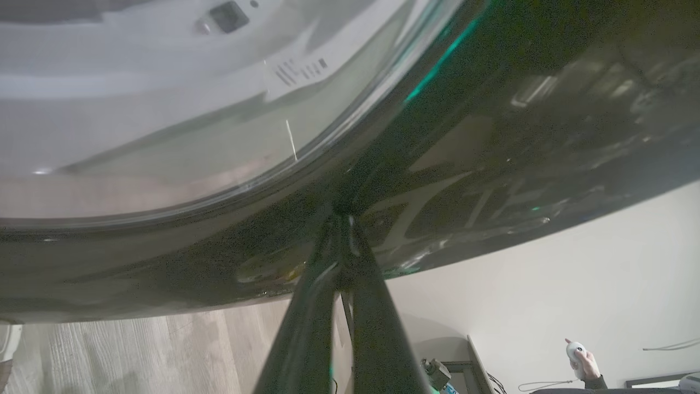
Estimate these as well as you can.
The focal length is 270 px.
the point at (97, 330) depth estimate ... 48 cm
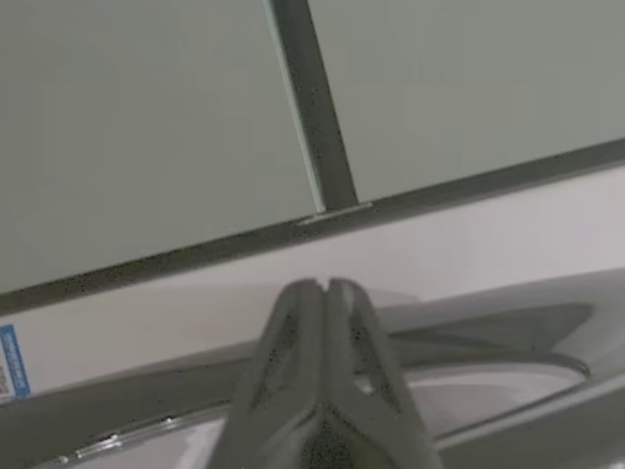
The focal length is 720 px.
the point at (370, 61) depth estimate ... 50 cm
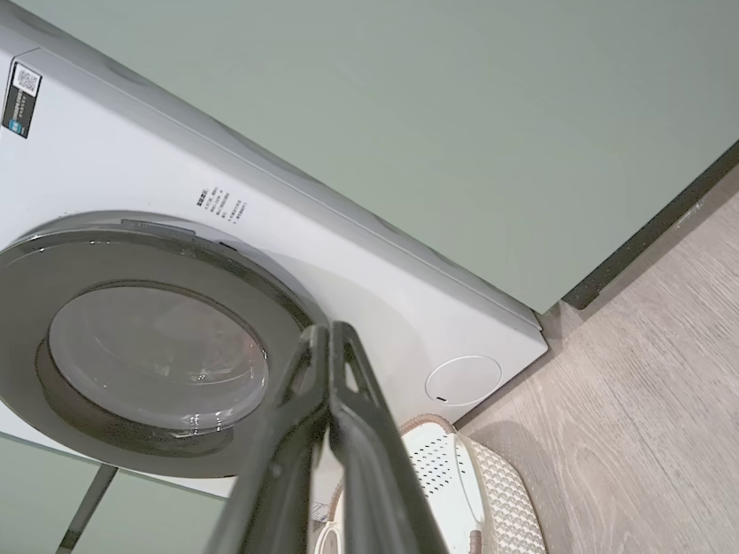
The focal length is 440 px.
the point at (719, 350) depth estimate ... 48 cm
